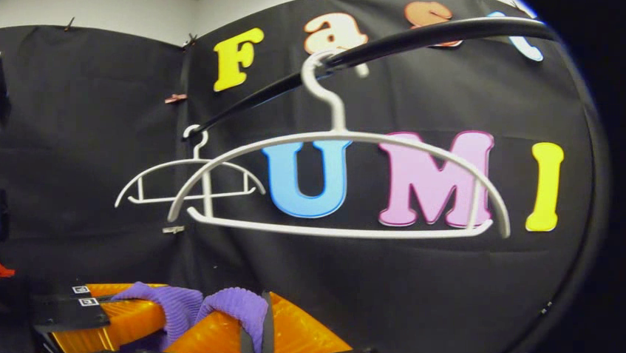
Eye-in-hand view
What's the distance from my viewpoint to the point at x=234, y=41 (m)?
Approximately 0.850 metres
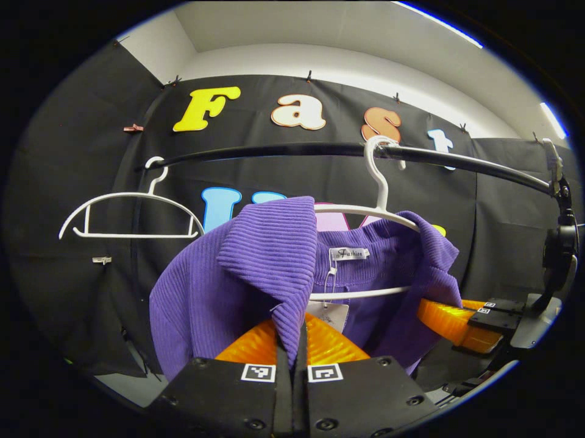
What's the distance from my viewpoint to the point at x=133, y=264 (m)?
Approximately 0.341 metres
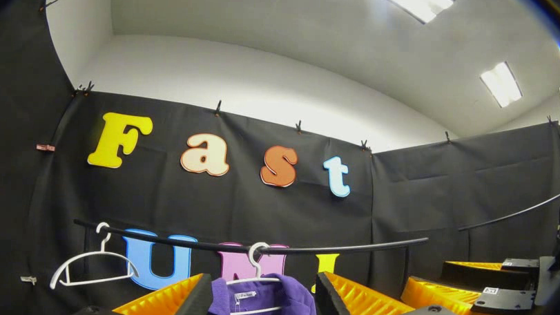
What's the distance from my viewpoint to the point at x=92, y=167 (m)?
Approximately 0.744 metres
